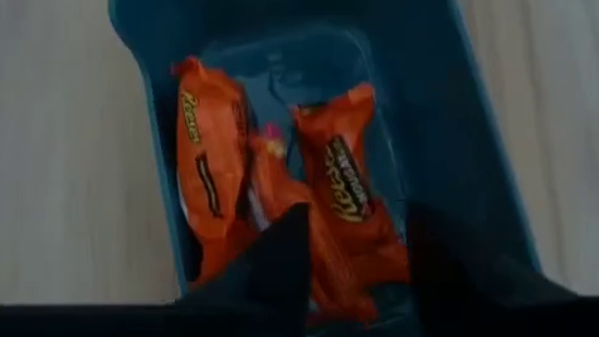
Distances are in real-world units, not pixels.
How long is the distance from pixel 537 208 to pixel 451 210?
0.055 metres

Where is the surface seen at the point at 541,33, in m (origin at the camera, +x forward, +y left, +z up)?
(0.186, -0.114, 0.064)

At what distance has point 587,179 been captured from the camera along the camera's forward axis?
6.95 inches

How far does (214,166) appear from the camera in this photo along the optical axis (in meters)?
0.132

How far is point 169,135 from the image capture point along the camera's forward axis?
142 millimetres

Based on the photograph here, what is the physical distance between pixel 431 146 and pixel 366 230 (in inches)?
1.55

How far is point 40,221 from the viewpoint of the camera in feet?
0.563

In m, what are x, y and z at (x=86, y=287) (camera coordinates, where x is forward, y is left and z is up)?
(0.168, 0.085, -0.048)

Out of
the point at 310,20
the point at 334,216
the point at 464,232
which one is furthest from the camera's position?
the point at 310,20

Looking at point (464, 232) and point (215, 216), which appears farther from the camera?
point (215, 216)

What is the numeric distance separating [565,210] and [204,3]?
17.3cm

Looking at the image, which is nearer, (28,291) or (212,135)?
(212,135)

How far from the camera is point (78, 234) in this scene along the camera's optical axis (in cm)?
17.1

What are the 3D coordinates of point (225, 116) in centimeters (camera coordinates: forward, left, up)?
(13.3, 2.4, 1.7)

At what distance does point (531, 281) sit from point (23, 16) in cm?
21.9

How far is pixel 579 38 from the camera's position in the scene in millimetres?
186

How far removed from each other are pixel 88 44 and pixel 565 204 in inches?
8.72

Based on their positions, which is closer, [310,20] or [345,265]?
[345,265]

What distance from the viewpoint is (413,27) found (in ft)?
0.472

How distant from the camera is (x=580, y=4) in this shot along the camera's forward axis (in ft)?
0.618

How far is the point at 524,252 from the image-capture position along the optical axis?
0.113 meters

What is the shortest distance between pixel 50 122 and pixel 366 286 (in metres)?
0.150

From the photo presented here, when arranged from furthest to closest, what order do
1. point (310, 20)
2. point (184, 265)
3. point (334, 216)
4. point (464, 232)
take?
point (310, 20) → point (334, 216) → point (184, 265) → point (464, 232)
